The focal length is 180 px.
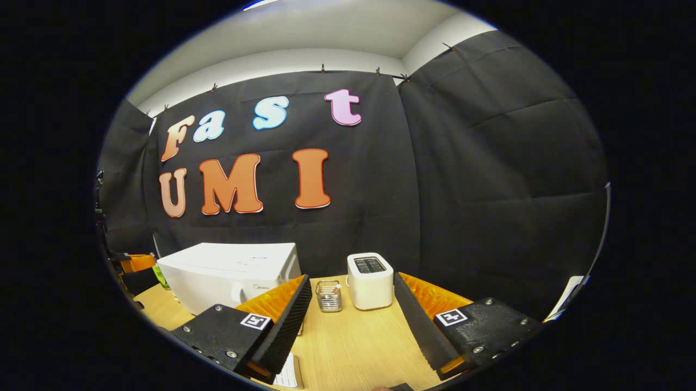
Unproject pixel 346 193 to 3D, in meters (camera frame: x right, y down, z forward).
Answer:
(-0.013, -0.034, 0.777)

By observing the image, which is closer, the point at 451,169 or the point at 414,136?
the point at 451,169

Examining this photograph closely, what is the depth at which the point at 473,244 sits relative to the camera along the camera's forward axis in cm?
56.6

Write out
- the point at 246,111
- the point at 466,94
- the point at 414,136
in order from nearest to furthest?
the point at 466,94, the point at 246,111, the point at 414,136

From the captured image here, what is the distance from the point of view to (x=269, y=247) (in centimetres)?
47.2

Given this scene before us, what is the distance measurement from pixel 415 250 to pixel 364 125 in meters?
0.790

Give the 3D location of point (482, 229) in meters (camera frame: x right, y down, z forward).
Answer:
(0.527, 0.134, 0.533)

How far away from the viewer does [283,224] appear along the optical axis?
27.81 inches

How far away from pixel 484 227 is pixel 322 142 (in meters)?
0.816

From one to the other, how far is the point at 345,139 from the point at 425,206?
55.8 cm

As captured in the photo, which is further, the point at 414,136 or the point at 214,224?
the point at 414,136

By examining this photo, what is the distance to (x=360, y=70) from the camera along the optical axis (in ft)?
2.830

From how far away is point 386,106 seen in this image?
853mm

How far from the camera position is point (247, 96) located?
64.4 cm

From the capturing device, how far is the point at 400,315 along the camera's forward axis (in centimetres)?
37.1

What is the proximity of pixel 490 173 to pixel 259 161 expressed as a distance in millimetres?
964

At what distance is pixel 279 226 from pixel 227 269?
16.69 inches

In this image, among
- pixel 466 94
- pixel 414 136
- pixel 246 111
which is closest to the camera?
pixel 466 94

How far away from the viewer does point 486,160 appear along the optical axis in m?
0.506

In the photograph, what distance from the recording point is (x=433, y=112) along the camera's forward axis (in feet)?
2.415

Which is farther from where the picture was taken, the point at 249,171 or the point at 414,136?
the point at 414,136

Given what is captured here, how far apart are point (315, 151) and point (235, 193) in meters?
0.423

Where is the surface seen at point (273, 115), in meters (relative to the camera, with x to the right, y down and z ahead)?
(-0.369, -0.461, 0.690)
